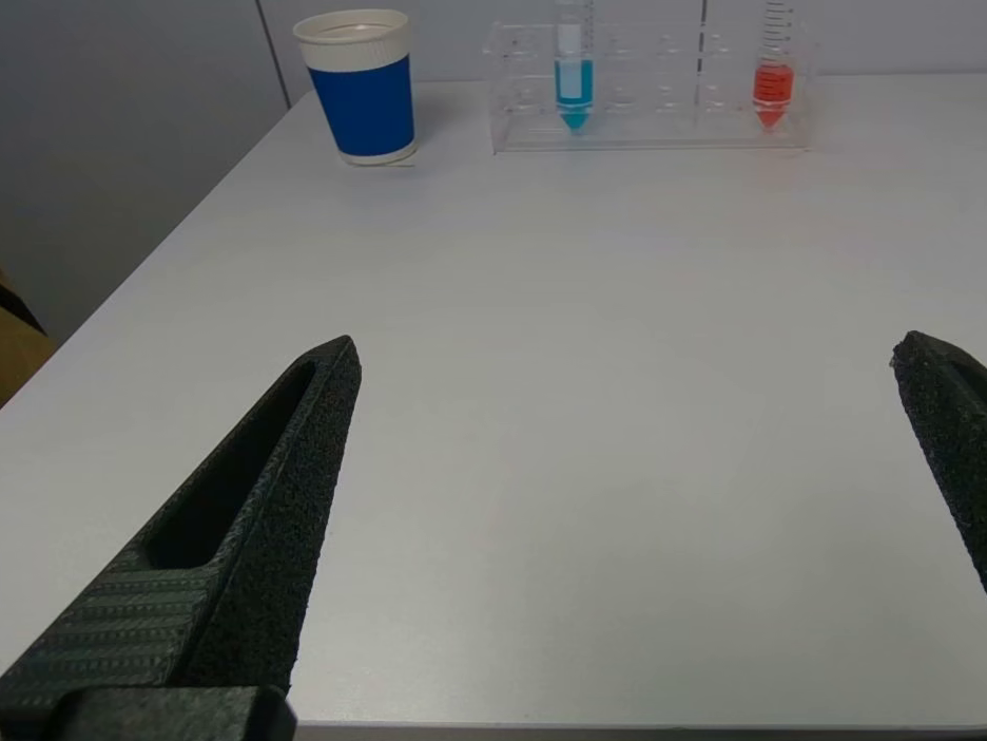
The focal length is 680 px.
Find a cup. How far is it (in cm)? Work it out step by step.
Pixel: (356, 40)
Edges: (317, 89), (411, 85)
Apparent span = √((411 − 317)² + (89 − 85)²) = 94 px
Actual span ≈ 6.5 cm
Distance = focal length × actual span ÷ apparent span = 680 × 6.5 ÷ 94 = 47.0 cm
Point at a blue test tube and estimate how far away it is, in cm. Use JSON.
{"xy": [567, 101], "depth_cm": 51.5}
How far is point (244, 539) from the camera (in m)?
0.077
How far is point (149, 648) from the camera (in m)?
0.064
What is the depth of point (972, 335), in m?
0.345
